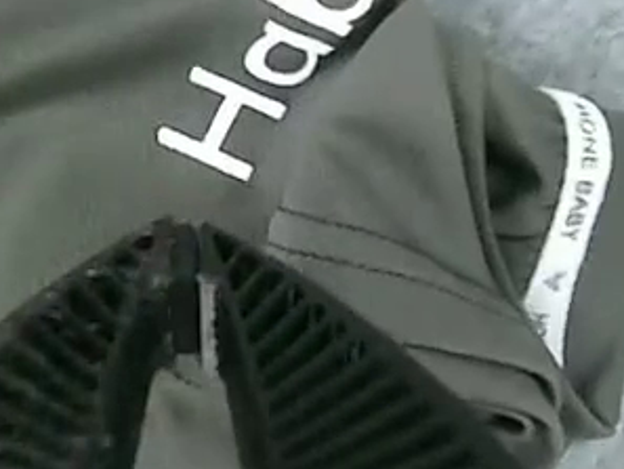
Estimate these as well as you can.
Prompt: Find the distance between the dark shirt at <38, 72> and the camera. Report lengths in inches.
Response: 6.4 in

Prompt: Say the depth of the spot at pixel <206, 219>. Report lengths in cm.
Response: 17.4 cm

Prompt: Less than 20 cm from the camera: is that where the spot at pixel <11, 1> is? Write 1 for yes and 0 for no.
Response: 1

